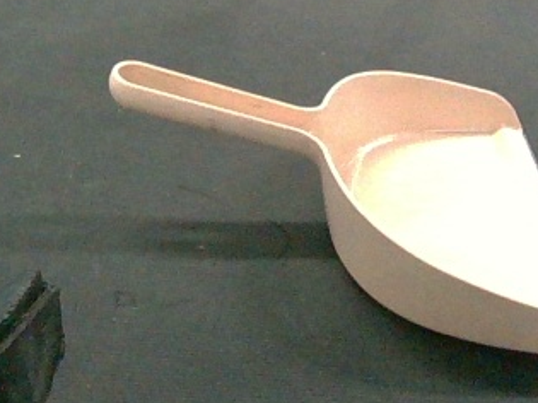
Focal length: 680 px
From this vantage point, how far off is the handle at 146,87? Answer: 39.8 centimeters
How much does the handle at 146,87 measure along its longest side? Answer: 11.8 centimeters
